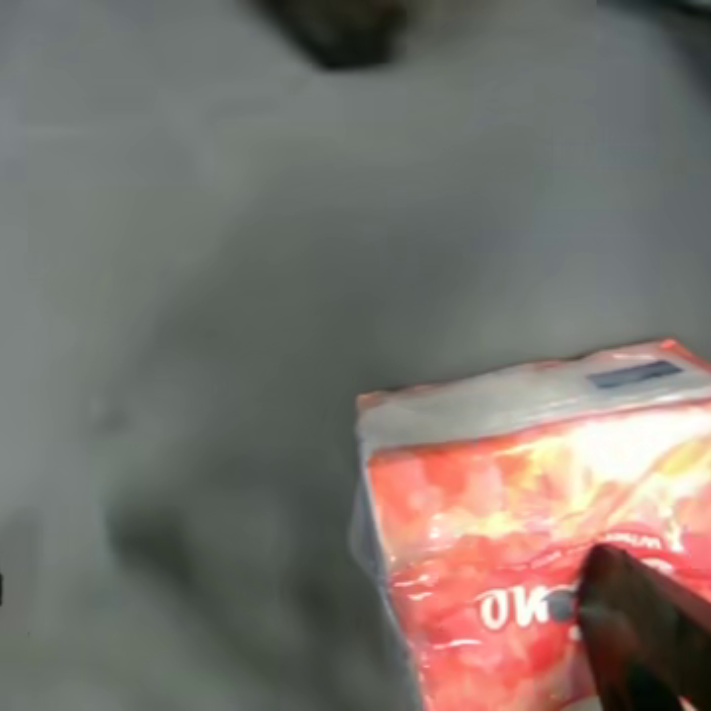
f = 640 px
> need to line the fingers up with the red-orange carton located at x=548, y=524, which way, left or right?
Right.
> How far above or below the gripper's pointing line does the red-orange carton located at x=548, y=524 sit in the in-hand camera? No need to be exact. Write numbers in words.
Up eleven millimetres.
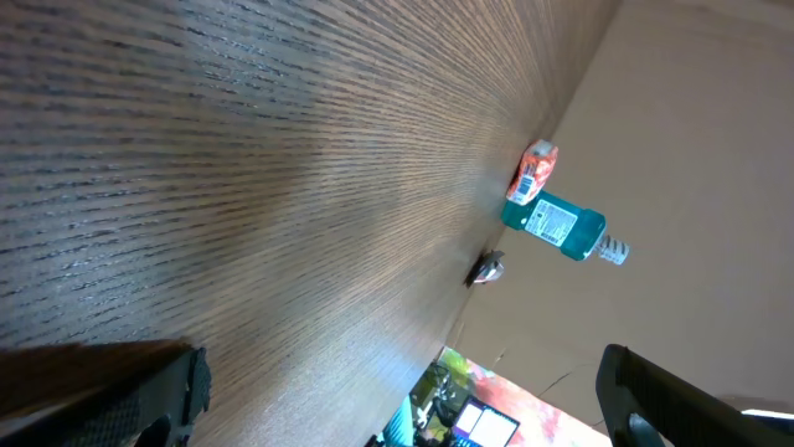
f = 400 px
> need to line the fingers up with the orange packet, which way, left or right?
Right.
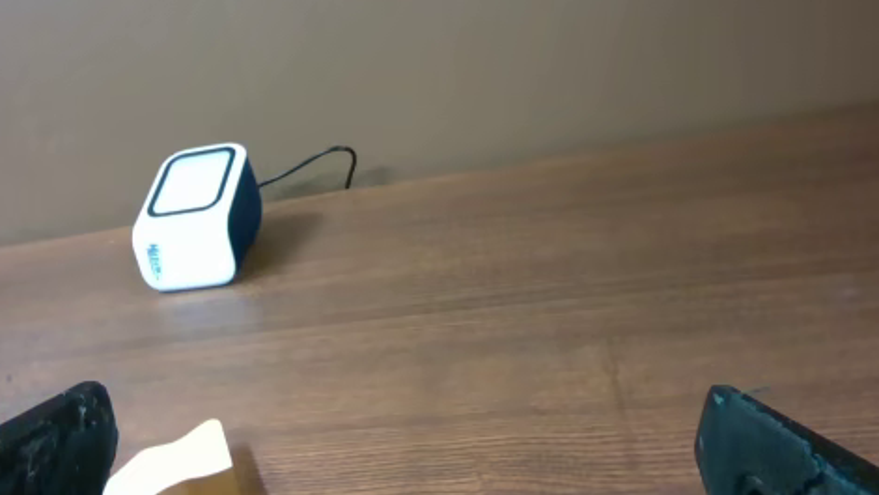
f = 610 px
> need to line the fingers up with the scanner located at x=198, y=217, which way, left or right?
Left.
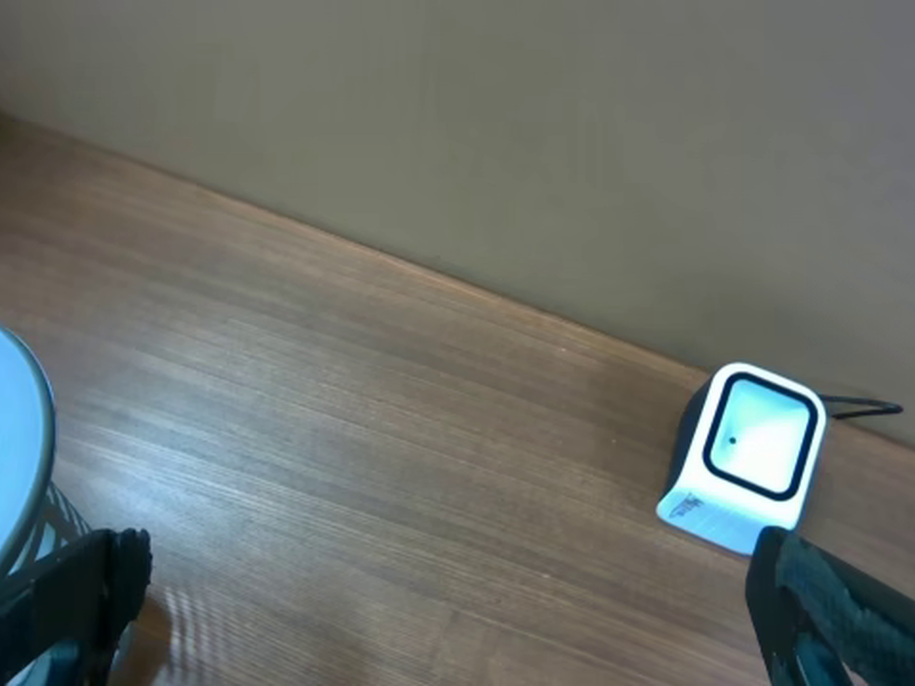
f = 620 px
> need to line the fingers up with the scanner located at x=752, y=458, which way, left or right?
Right.
